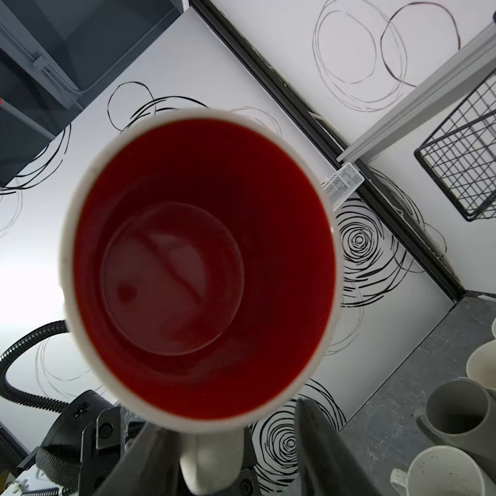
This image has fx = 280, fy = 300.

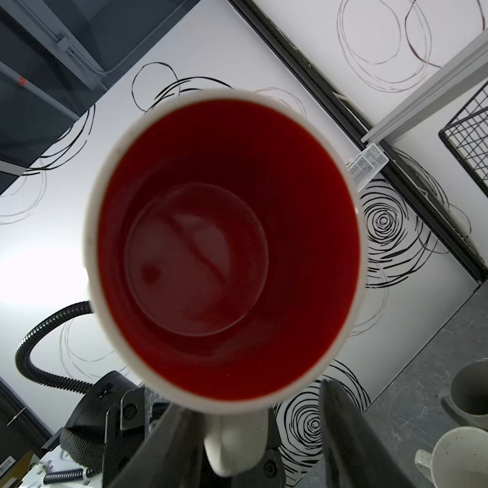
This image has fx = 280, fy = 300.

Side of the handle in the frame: right.
